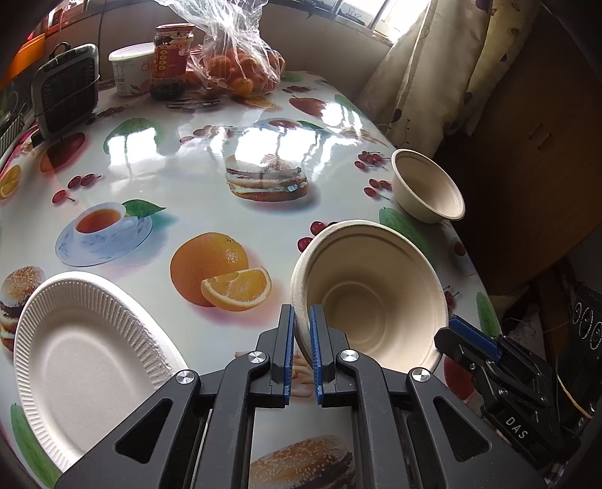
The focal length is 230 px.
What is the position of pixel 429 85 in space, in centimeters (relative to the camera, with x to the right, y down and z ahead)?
(31.9, -40.9, 38.8)

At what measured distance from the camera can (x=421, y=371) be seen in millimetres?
67

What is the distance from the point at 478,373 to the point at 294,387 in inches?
5.20

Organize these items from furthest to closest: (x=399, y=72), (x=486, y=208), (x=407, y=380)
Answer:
1. (x=486, y=208)
2. (x=399, y=72)
3. (x=407, y=380)

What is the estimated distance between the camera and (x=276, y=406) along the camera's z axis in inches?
2.68

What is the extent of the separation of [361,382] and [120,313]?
132mm

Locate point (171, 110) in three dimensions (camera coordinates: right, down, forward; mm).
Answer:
(-191, -212, 258)

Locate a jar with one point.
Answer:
(173, 56)

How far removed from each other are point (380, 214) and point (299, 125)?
0.190 m

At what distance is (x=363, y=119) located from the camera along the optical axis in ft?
1.344

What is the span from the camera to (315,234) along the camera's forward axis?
0.742ft

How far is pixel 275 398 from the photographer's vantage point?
67 millimetres

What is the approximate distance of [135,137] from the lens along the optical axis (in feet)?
0.696

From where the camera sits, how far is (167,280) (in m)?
0.156

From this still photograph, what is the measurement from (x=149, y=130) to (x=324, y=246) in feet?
0.897

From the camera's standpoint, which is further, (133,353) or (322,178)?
(322,178)

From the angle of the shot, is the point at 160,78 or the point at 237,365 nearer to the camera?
the point at 237,365

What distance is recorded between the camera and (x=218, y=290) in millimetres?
167
